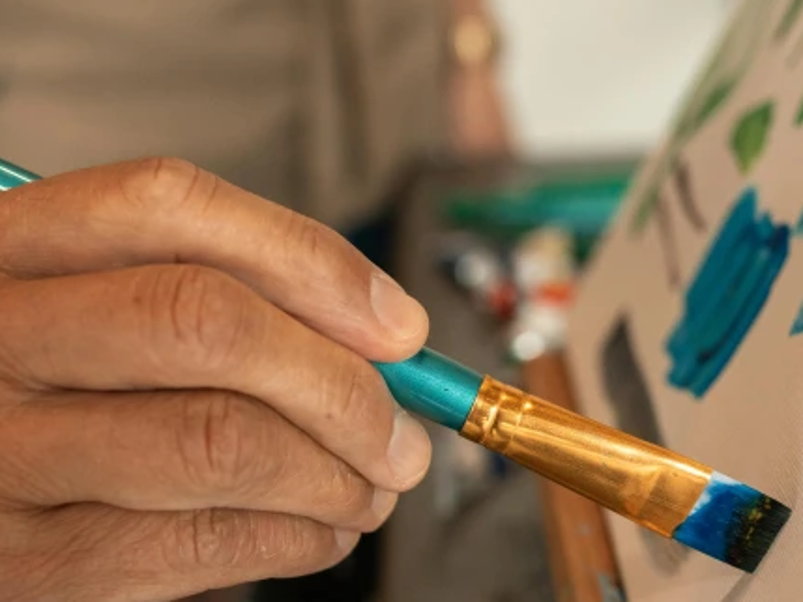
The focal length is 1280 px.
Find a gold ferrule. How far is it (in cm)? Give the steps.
Position in the image: (588, 457)
Edge pixels: (474, 406), (693, 503)
Size in pixels = sqrt((693 - 474)**2 + (503 - 406)**2) = 240 px
Physical size ~ 4.3 cm
Depth = focal length * physical size / size in pixels = 1280 * 4.3 / 240 = 22.9 cm
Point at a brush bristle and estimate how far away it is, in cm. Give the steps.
Position in the image: (732, 524)
Edge pixels: (682, 524), (788, 520)
Size in pixels = sqrt((788 - 682)**2 + (524 - 520)**2) = 106 px
Physical size ~ 1.9 cm
Depth = focal length * physical size / size in pixels = 1280 * 1.9 / 106 = 22.9 cm
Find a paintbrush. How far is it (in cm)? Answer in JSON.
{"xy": [412, 380], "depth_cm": 22.9}
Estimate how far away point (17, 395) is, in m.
0.219
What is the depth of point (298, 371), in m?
0.211
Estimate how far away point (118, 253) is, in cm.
21.5
